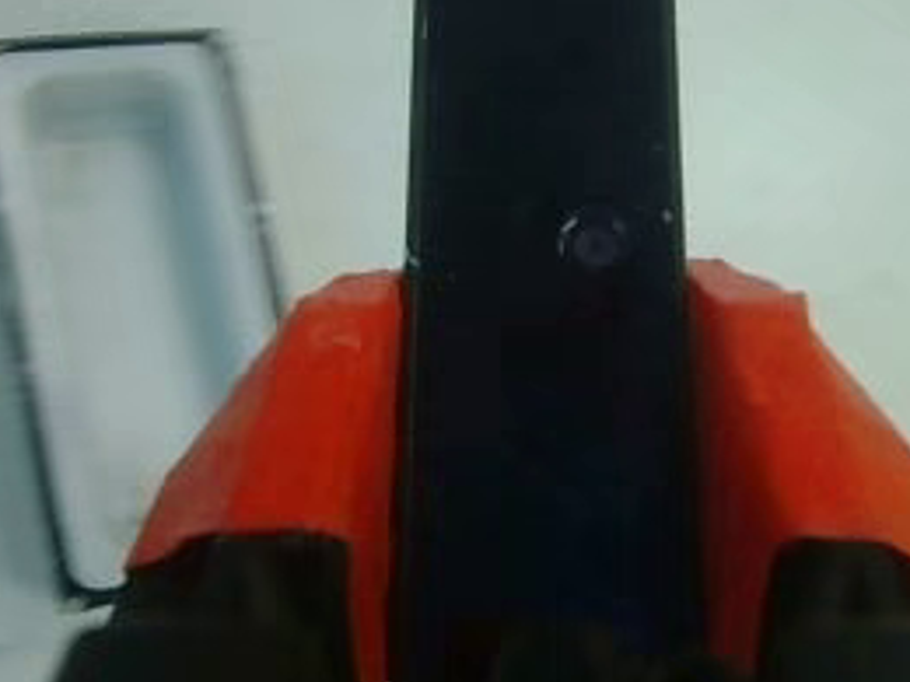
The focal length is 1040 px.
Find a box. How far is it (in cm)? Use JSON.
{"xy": [127, 302], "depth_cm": 21.4}
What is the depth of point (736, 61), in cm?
27.5
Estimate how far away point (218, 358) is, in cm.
21.7
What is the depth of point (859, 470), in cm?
8.0
